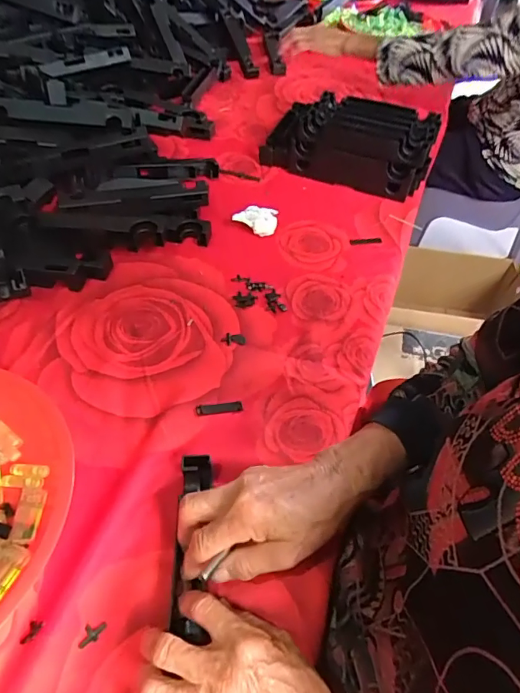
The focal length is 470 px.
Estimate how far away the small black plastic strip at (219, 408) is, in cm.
46.3
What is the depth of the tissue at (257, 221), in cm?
66.1
